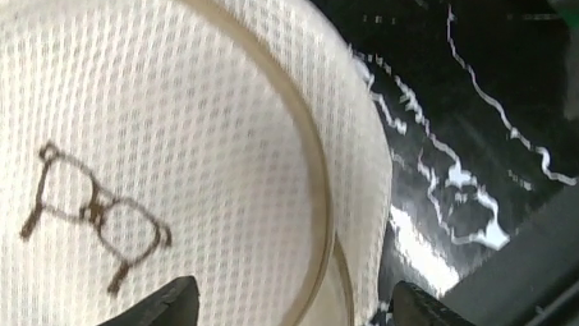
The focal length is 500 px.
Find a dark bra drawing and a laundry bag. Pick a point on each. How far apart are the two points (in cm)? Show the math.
Dark bra drawing: pixel (92, 214), depth ~ 17.7 cm
Laundry bag: pixel (129, 111), depth ~ 16.2 cm
Offset across the image ~ 3.8 cm
Depth offset = 17.7 - 16.2 = 1.5 cm
Straight-line distance = sqrt(offset across the image**2 + depth offset**2) = sqrt(3.8**2 + 1.5**2) = 4.1 cm
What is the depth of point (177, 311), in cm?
12.8
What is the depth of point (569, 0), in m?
0.14
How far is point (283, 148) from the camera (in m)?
0.15
